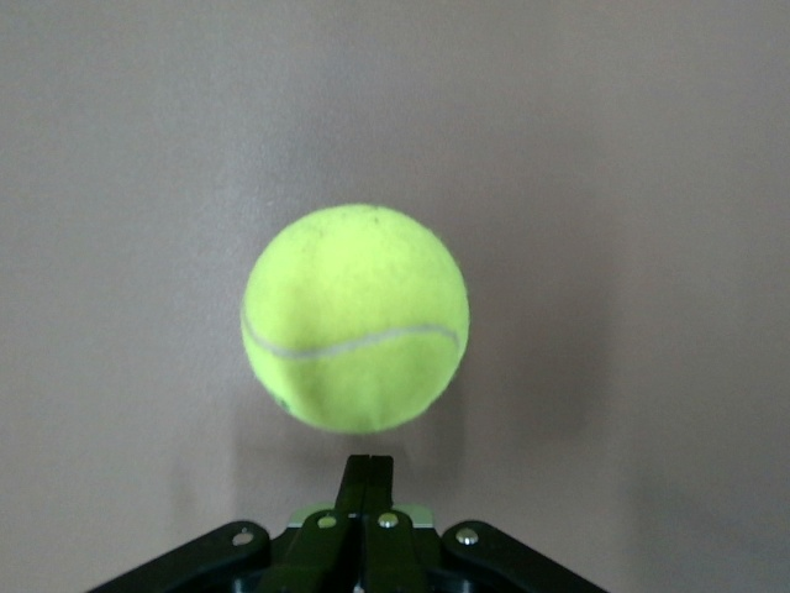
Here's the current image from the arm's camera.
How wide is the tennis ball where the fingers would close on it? It measures about 70 mm.
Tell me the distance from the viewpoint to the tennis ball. Close to 137 mm.
